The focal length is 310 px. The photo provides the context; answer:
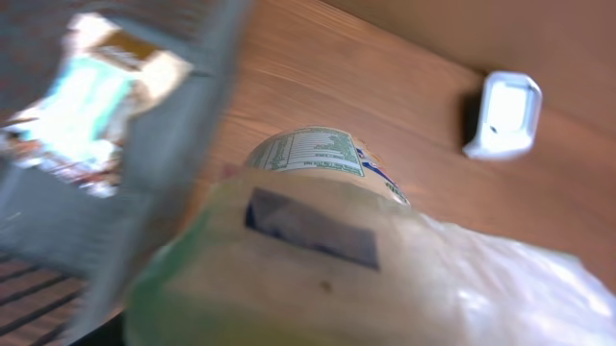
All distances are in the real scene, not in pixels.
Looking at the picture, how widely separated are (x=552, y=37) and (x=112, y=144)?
650 mm

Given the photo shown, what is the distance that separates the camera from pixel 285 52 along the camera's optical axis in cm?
54.0

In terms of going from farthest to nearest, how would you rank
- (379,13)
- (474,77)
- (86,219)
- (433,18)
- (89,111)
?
1. (474,77)
2. (379,13)
3. (433,18)
4. (86,219)
5. (89,111)

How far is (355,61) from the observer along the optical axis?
1.836 ft

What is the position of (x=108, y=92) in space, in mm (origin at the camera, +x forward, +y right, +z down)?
(393, -255, -103)

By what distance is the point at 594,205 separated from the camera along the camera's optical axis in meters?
0.588

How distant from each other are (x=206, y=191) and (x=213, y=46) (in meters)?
0.226

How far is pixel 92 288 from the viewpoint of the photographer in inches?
15.46

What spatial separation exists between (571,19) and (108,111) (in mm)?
640

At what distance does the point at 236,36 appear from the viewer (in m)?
0.524

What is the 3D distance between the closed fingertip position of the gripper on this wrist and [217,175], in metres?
0.412

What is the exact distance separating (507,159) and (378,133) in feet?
0.832

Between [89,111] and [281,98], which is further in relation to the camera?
[281,98]

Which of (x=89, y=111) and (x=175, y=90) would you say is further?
(x=175, y=90)

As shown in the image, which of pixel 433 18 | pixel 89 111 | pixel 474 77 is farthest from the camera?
pixel 474 77

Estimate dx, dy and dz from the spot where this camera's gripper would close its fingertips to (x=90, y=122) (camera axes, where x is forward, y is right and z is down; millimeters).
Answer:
(289, -270, -97)

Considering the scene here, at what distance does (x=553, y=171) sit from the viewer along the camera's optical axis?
587mm

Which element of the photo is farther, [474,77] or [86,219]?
[474,77]

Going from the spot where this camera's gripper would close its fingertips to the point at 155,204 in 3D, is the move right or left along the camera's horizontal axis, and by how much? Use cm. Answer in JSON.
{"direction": "left", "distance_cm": 21.6}

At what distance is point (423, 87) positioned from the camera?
0.572 m

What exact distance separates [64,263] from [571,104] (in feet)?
2.826

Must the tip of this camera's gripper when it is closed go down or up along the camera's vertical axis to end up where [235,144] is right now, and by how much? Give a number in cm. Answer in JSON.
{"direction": "up", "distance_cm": 8.0}

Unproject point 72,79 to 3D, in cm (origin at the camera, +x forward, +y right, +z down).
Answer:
(39.3, -30.1, -12.0)

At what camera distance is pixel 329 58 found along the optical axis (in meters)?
0.552

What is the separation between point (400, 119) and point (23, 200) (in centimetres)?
57.4

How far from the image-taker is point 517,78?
1.630 feet

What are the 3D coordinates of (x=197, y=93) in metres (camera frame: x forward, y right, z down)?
(0.479, -0.171, -0.123)
